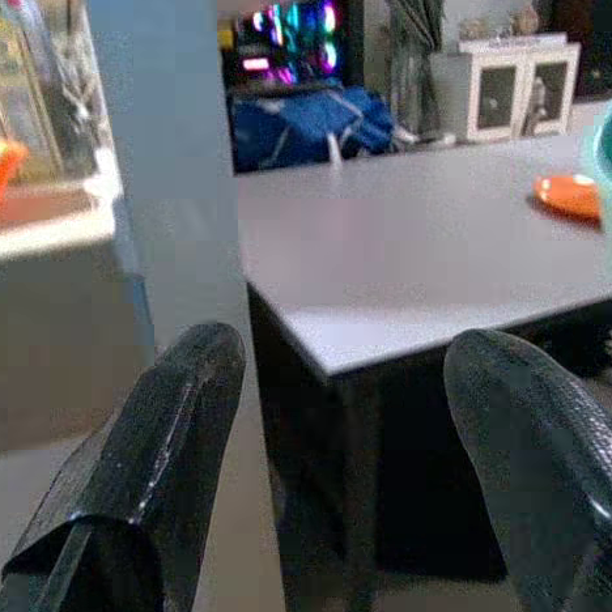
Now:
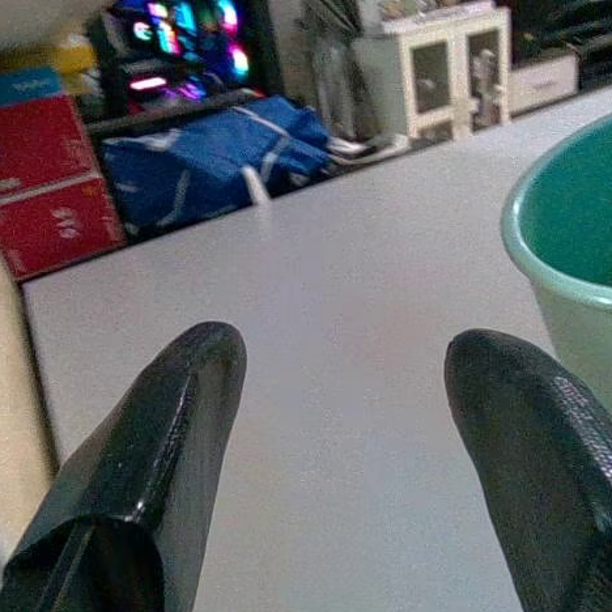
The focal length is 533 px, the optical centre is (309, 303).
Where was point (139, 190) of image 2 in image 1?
[250, 138]
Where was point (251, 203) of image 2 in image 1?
[329, 161]
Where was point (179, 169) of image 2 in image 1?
[282, 128]
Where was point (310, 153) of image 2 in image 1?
[377, 135]
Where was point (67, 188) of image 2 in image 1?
hidden
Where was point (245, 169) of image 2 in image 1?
[329, 136]
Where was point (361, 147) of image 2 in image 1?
[420, 138]
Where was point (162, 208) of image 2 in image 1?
[265, 153]
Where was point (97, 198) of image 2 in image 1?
hidden
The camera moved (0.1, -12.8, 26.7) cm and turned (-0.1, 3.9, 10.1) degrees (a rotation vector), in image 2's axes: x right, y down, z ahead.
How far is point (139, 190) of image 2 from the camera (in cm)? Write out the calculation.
Match in image 1: (250, 138)
Lens distortion: small
Without the rotation = (250, 138) rotated by (0.1, -3.9, -10.1) degrees = (184, 151)
Disparity in x = 184 - 139 = 45 px
Pixels from centre = 184 - 309 = -125 px
Depth = (focal length × move right - pixels from centre × move ahead) / disparity = (533 × 0.1 - (-125) × 26.7) / 45 = (53.3 - (-3337.5)) / 45 = 3390.8 / 45 = 75.4 cm
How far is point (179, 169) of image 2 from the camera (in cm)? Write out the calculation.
Match in image 1: (282, 128)
Lens distortion: small
Without the rotation = (282, 128) rotated by (0.1, -3.9, -10.1) degrees = (215, 136)
Disparity in x = 215 - 179 = 36 px
Pixels from centre = 215 - 309 = -94 px
Depth = (focal length × move right - pixels from centre × move ahead) / disparity = (533 × 0.1 - (-94) × 26.7) / 36 = (53.3 - (-2509.8)) / 36 = 2563.1 / 36 = 71.2 cm
